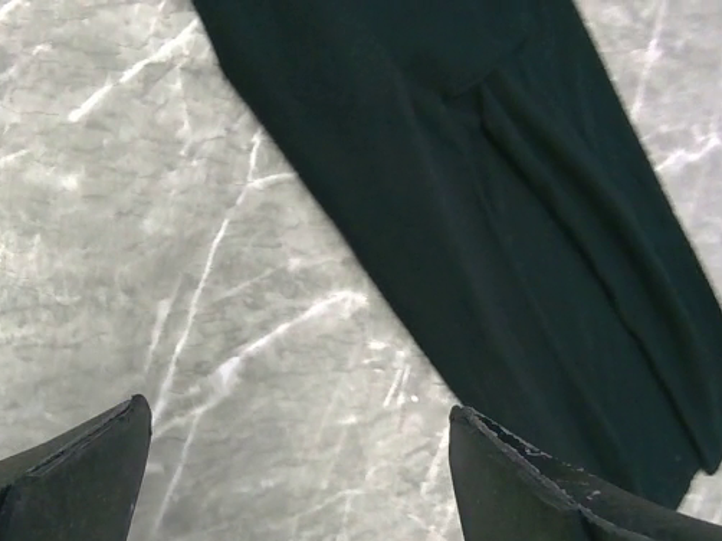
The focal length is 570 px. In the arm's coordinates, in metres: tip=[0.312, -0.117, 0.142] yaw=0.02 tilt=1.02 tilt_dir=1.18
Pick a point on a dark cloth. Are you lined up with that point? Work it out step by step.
Dark cloth: at (458, 133)
Where the gripper would land if it went straight down: (155, 388)
Error right in the picture ≈ 0.177 m
Error up in the picture ≈ 0.152 m
Picture right, in the arm's axes = (cos(yaw), sin(yaw)) = (cos(0.02), sin(0.02)) = (1.000, 0.020)
Picture up, in the arm's axes = (-sin(yaw), cos(yaw)) = (-0.020, 1.000)
Move = error right · picture right + error up · picture up = 0.177 · (1.000, 0.020) + 0.152 · (-0.020, 1.000) = (0.174, 0.156) m
Goal = tip + move = (0.312, -0.117) + (0.174, 0.156) = (0.486, 0.039) m
Distance to move = √(0.174² + 0.156²) = 0.234 m
Lined up (within 0.02 m)? 0.234 ≥ 0.02, so no
